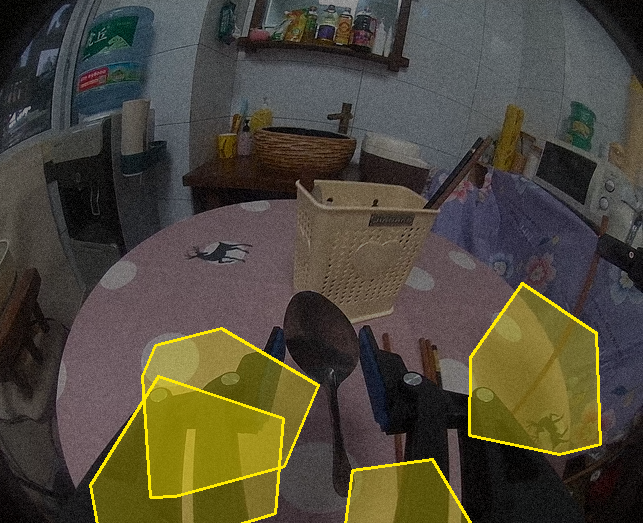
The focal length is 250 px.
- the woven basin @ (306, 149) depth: 68.7 centimetres.
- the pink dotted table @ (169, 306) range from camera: 26.5 centimetres.
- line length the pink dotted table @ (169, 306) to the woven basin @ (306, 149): 60.6 centimetres.
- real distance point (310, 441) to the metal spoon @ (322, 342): 12.6 centimetres.
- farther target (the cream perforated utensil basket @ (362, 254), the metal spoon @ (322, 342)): The cream perforated utensil basket.
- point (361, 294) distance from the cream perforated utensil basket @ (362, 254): 6.0 centimetres.
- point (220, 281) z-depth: 31.9 centimetres.
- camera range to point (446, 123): 95.6 centimetres.
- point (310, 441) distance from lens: 17.4 centimetres.
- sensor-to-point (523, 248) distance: 70.0 centimetres.
